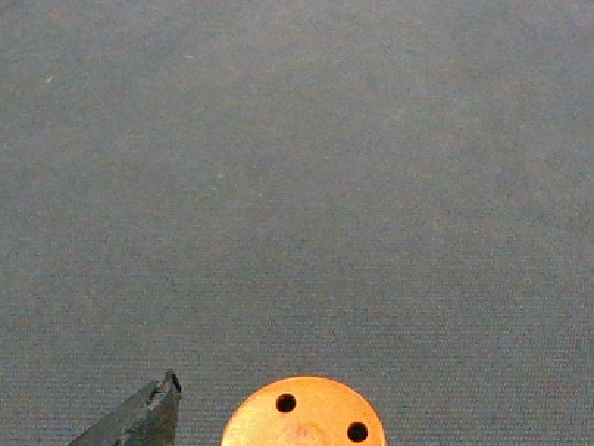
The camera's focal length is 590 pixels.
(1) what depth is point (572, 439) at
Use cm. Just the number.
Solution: 22.7
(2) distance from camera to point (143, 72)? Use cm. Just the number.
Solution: 47.0
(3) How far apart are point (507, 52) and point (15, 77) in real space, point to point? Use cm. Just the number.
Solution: 38.0
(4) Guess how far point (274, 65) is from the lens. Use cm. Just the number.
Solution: 46.6
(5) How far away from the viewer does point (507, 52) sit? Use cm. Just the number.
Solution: 46.0
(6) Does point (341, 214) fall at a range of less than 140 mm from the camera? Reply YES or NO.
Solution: NO
